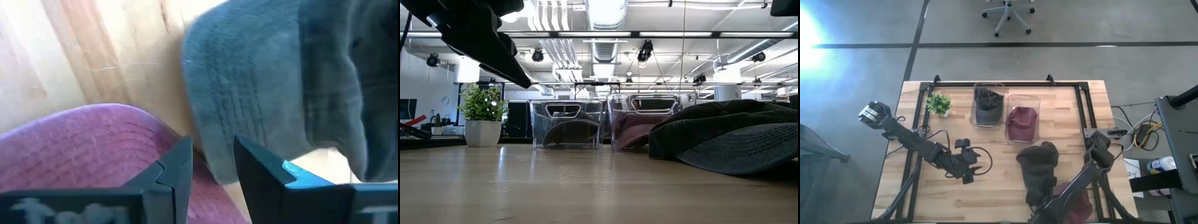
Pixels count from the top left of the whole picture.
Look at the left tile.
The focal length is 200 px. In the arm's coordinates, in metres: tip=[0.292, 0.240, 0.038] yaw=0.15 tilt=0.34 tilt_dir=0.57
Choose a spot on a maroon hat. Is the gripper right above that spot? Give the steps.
Maroon hat: at (93, 149)
Where the gripper would land: (206, 136)
Gap right in the picture: about -0.062 m
Gap up in the picture: about 0.001 m
Picture right, in the arm's axes = (cos(yaw), sin(yaw)) = (cos(0.15), sin(0.15)) = (0.989, 0.149)
Picture up, in the arm's axes = (-sin(yaw), cos(yaw)) = (-0.149, 0.989)
Move = gap right * picture right + gap up * picture up = -0.062 * (0.989, 0.149) + 0.001 * (-0.149, 0.989) = (-0.061, -0.008) m
Target = tip + move = (0.292, 0.240) + (-0.061, -0.008) = (0.231, 0.232) m
Length of the move = sqrt((-0.061)^2 + (-0.008)^2) = 0.062 m
Lined up (within 0.02 m)? 0.062 >= 0.02, so no
